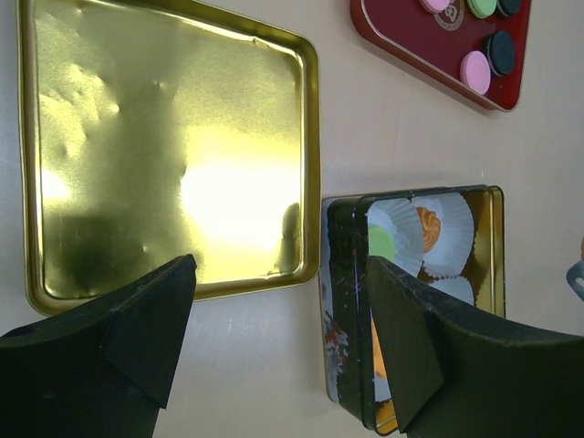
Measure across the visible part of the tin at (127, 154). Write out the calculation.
Actual size ≈ 17.7 cm
Opposite edges: (23, 157), (318, 151)
Apparent size = √((318 − 23)² + (157 − 151)²) = 295 px
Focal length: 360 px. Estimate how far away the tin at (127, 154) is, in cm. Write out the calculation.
Depth = focal length × actual size / apparent size = 360 × 17.7 / 295 = 21.6 cm
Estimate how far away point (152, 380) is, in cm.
10.5
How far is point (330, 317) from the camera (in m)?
0.268
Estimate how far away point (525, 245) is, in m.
0.449
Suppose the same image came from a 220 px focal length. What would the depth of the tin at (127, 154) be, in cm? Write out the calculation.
Depth = focal length × actual size / apparent size = 220 × 17.7 / 295 = 13.2 cm
